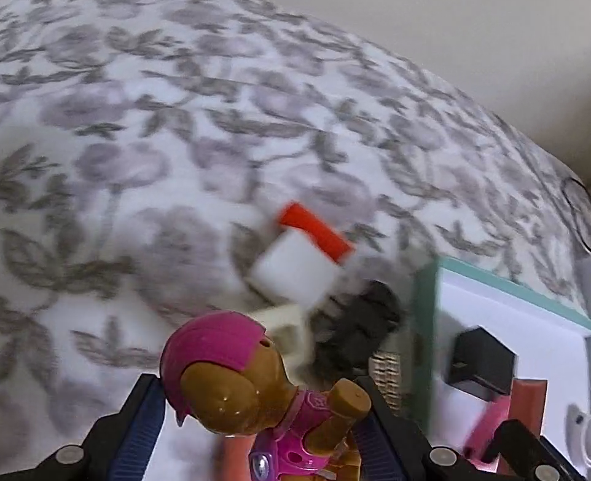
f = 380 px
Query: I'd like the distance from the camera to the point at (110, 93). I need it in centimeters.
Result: The camera is 26.8 centimeters from the point at (110, 93).
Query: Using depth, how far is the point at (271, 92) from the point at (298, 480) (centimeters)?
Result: Close to 29.4 centimeters.
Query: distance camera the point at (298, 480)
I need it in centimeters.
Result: Maybe 10.3 centimeters.
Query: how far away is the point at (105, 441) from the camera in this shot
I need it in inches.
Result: 2.8 inches from the camera.
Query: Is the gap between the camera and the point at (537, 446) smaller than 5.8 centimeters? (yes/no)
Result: no
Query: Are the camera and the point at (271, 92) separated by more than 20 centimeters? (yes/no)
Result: yes
